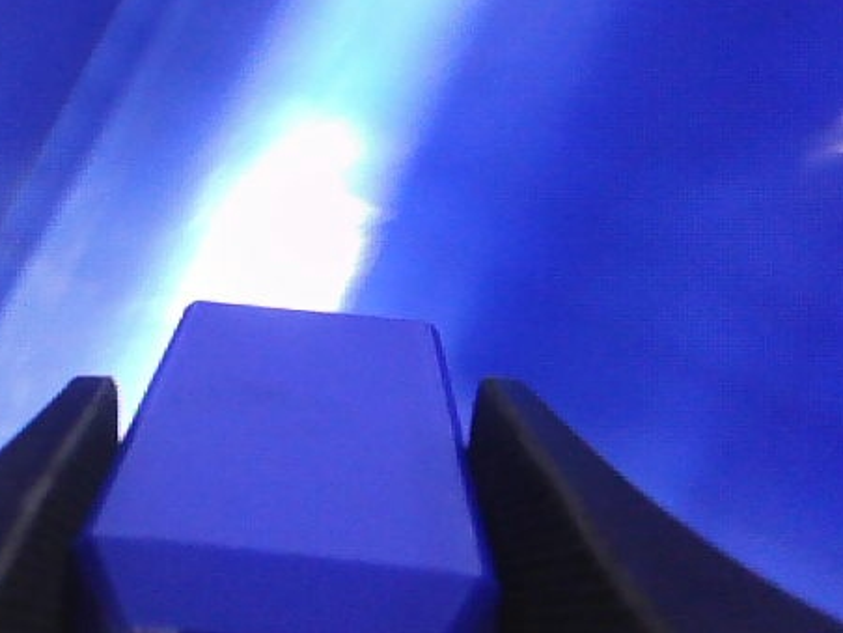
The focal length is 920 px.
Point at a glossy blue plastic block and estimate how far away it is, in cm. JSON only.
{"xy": [286, 546], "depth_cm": 8.8}
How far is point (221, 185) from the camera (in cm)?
33.3
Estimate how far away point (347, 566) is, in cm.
8.7
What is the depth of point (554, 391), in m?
0.299
